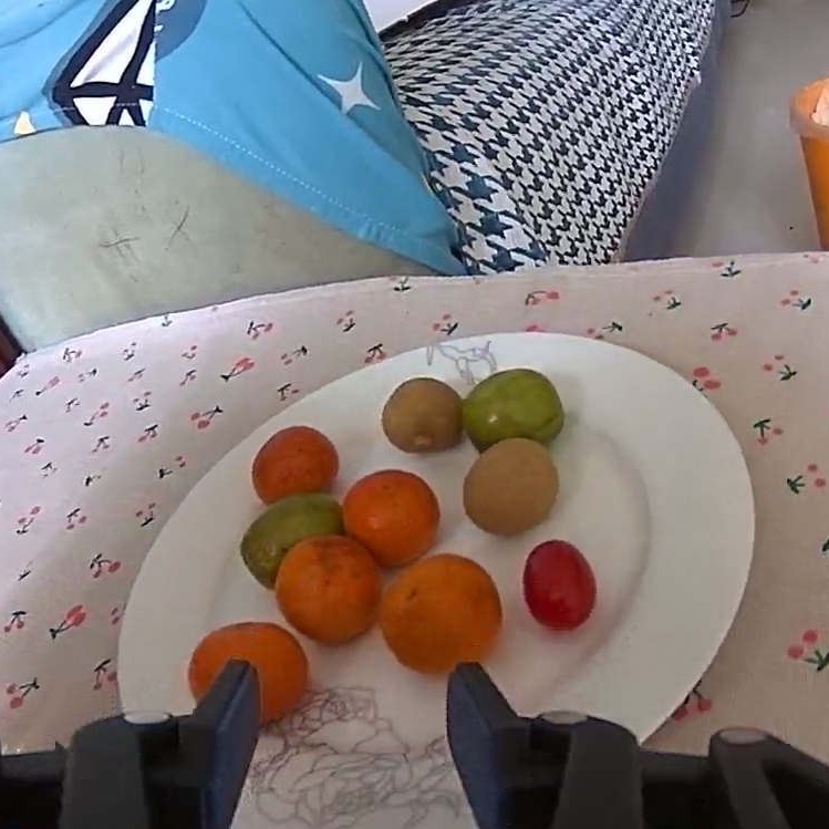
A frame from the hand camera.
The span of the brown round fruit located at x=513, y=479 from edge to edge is three centimetres.
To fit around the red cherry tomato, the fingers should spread two centimetres.
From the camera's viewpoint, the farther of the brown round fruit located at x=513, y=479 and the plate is the brown round fruit.
